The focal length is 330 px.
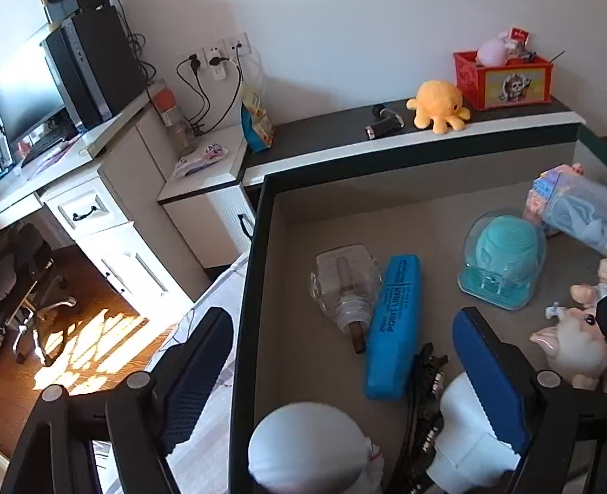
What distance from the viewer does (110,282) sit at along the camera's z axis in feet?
3.572

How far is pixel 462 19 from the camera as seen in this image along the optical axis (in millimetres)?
900

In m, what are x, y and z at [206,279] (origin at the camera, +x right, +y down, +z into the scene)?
(-0.382, 0.131, 1.268)

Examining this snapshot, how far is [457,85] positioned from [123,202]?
48.24 inches

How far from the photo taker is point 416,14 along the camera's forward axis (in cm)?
91.2

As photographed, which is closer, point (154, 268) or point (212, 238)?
point (154, 268)

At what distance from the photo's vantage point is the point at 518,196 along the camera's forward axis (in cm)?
23.4

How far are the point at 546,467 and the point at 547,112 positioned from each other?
4.046ft

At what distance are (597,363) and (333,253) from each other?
176 millimetres

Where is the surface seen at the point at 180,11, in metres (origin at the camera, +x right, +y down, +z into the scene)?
(-0.469, -0.817, 0.913)

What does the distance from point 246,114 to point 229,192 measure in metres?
0.266

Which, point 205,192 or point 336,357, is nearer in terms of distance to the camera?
point 336,357

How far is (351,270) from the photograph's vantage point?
212 mm

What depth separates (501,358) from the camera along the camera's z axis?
0.076 metres

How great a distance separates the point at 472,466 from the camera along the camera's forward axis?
10.1 cm

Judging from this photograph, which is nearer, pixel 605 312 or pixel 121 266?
pixel 605 312

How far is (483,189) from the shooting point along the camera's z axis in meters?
0.250

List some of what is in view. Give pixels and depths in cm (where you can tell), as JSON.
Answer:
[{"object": "dark-rimmed tray", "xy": [243, 353], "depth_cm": 15.7}, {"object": "white plug", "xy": [467, 445], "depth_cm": 10.8}, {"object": "clear glass bottle", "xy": [345, 288]}, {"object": "blue highlighter", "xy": [394, 326], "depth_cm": 17.3}]
